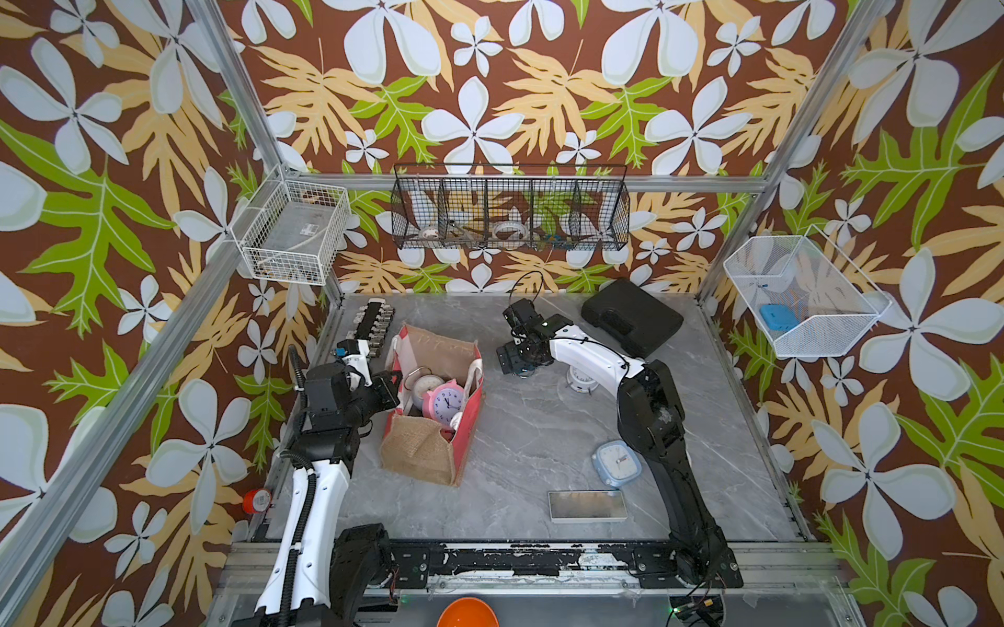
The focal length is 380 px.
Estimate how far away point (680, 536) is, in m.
0.655
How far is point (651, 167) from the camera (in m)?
0.935
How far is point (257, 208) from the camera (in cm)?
82.8
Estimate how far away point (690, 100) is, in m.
0.815
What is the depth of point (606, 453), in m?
0.871
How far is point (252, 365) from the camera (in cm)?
84.8
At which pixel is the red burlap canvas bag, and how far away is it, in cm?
(412, 444), 76.0 cm
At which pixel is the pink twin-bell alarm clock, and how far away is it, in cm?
(439, 404), 85.0 cm
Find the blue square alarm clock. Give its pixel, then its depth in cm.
(615, 461), 85.8 cm
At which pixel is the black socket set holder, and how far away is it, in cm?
(371, 324), 113.6 cm
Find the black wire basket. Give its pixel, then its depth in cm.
(443, 207), 98.0 cm
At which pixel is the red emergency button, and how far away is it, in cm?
(251, 502), 82.0 cm
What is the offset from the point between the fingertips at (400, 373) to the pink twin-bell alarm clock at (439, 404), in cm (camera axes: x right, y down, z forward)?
7.1, 7.4, 5.6
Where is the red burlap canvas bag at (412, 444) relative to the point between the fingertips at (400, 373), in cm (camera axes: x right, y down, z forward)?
3.3, 13.8, -3.4
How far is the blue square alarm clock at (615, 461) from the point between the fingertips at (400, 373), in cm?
51.1
